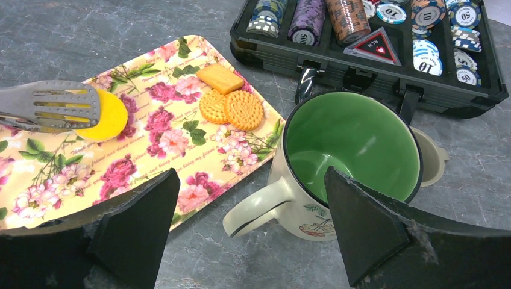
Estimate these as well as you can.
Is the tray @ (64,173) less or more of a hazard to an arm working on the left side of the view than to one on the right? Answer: more
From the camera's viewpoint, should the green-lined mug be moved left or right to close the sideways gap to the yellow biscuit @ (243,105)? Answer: left
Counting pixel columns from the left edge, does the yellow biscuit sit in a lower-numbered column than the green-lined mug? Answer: yes
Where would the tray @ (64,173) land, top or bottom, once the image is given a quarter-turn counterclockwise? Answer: bottom
